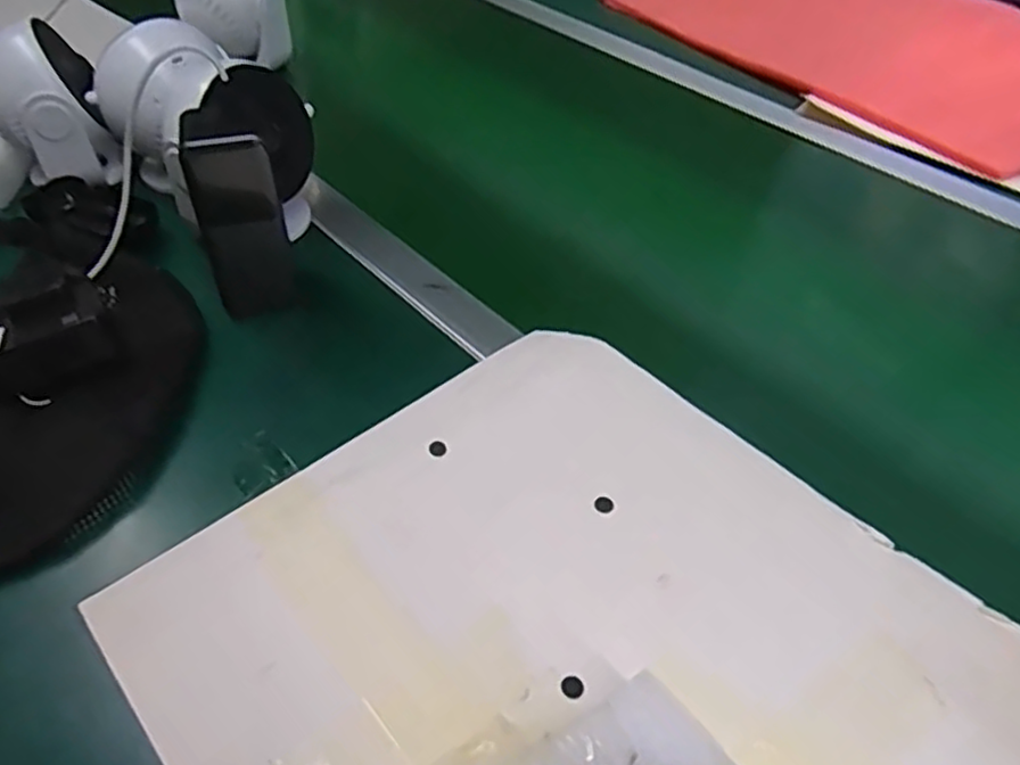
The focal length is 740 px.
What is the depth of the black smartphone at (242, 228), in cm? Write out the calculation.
Opposite edges: (219, 138), (268, 314)
True span across the line of sight ≈ 12.0 cm
Span in pixels = √((268 - 219)² + (314 - 138)²) = 183 px
Distance = focal length · true span / span in pixels = 740 · 12.0 / 183 = 48.5 cm
